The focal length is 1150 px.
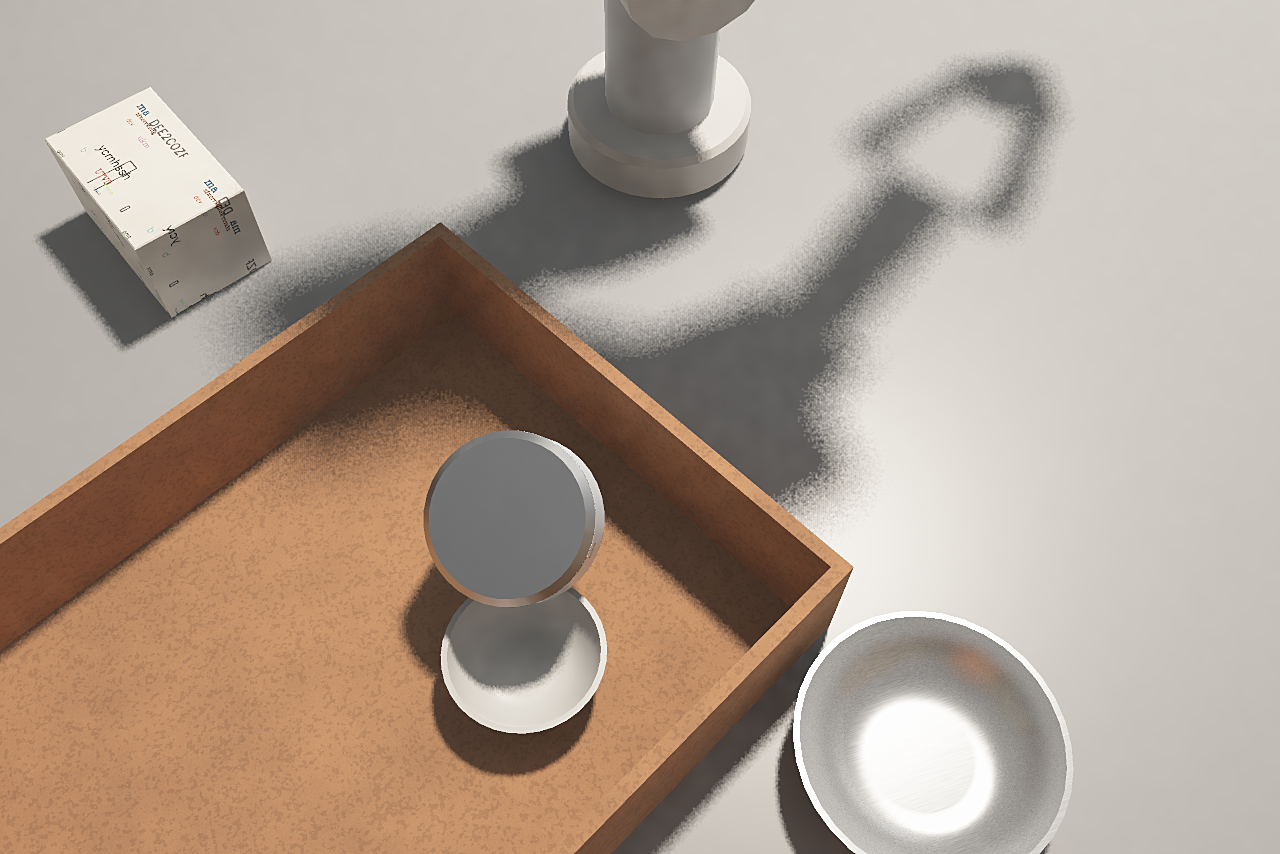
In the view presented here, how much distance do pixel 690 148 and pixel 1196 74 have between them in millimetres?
389

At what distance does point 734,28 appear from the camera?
85.1cm

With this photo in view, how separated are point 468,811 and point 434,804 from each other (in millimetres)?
17

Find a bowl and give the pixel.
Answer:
(932, 740)

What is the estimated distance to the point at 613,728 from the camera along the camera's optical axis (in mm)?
575

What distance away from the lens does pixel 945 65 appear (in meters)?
0.834

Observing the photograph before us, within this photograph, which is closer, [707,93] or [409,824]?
[409,824]

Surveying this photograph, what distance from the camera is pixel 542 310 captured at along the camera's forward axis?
620mm

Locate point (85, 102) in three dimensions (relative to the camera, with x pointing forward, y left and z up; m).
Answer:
(0.801, 0.385, 0.225)

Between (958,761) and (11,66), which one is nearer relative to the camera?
(958,761)

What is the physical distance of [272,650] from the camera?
0.594 m

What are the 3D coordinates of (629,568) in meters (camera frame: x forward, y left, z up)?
(0.621, 0.006, -0.076)

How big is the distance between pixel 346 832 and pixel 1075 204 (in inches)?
23.18

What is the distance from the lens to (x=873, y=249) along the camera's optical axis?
0.743m

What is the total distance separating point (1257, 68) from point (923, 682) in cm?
55.4

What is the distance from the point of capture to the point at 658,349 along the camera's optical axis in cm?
70.0

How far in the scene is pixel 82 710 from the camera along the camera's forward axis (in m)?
0.576

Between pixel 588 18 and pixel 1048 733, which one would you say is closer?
pixel 1048 733
